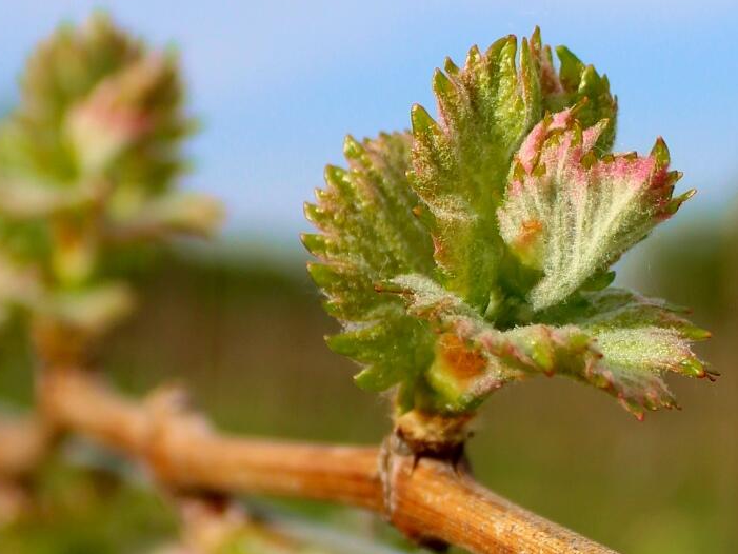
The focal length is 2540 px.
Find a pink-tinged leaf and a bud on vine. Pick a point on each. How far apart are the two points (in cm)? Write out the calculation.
Pink-tinged leaf: at (571, 349), depth ≈ 26.0 cm
Bud on vine: at (500, 243), depth ≈ 27.4 cm
Offset across the image ≈ 1.3 cm
Depth offset = 27.4 - 26.0 = 1.4 cm
Total distance = √(offset across the image² + depth offset²) = √(1.3² + 1.4²) = 1.9 cm
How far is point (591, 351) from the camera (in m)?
0.26
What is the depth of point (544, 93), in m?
0.27
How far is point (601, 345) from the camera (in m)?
0.27
